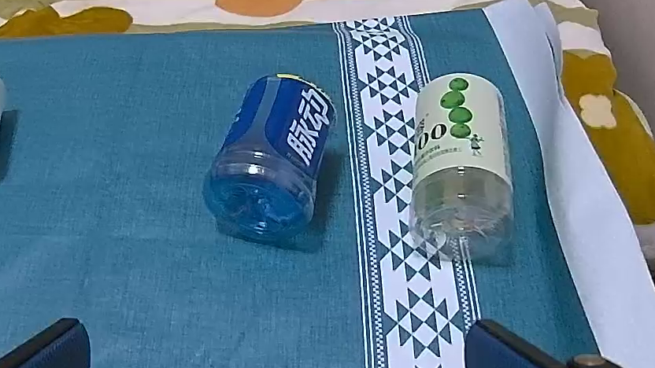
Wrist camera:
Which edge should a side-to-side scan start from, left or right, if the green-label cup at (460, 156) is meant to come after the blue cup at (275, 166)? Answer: left
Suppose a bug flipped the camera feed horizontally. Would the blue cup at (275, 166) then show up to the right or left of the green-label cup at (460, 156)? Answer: right
